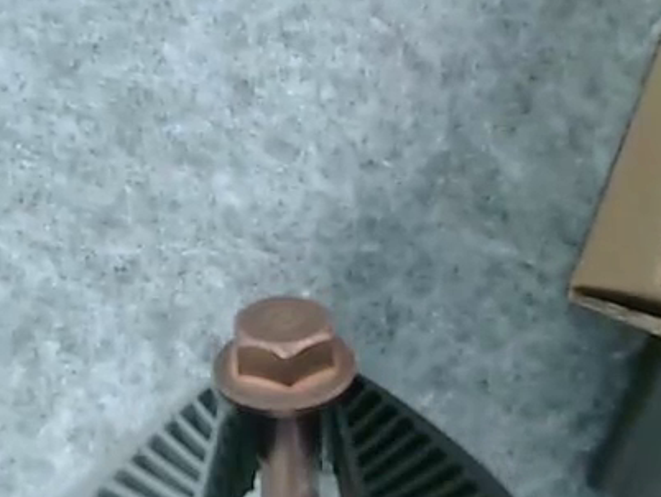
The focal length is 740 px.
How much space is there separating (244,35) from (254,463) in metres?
0.093

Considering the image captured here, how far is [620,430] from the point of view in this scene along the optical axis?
0.155m

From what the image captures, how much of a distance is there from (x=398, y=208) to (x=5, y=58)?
8.8 centimetres

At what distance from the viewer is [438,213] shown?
16.4 cm

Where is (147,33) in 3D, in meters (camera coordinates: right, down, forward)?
(-0.039, -0.045, 0.161)

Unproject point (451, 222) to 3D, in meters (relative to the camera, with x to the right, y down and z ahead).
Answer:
(0.027, -0.006, 0.164)

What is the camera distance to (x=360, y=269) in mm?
161

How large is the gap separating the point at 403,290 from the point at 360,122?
3.8 cm

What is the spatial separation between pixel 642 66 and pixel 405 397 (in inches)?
3.59

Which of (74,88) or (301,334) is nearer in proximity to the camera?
(301,334)

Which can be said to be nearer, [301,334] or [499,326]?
[301,334]

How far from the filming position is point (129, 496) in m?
0.093

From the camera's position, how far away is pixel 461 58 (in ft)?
0.546

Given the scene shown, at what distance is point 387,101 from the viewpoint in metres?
0.165

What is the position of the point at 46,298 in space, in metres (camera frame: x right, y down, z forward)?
(-0.059, 0.011, 0.156)

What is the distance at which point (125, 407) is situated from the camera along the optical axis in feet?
0.513

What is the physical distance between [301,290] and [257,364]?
53mm

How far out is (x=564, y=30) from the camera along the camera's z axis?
0.556 feet

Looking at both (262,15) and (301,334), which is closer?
(301,334)

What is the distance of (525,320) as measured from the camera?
0.164m

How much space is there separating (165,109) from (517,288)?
86 millimetres
